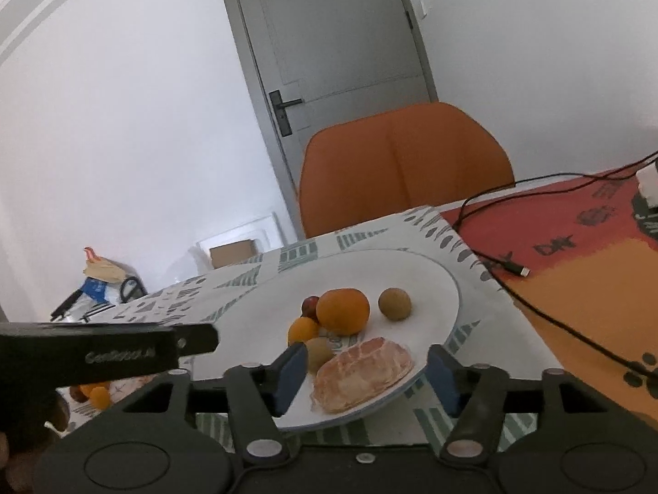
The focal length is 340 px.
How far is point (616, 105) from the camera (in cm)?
54.6
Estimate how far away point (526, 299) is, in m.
0.264
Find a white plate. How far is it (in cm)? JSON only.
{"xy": [253, 330], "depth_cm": 29.2}
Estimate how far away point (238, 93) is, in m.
1.451
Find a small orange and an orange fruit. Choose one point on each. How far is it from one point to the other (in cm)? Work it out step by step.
Small orange: at (100, 398), depth ≈ 25.3 cm
Orange fruit: at (341, 309), depth ≈ 25.8 cm
Offset across the image ≈ 27.5 cm
Depth offset = 25.8 − 25.3 = 0.5 cm
Distance = √(offset across the image² + depth offset²) = √(27.5² + 0.5²) = 27.5 cm
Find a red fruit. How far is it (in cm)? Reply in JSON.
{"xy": [308, 305], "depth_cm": 28.8}
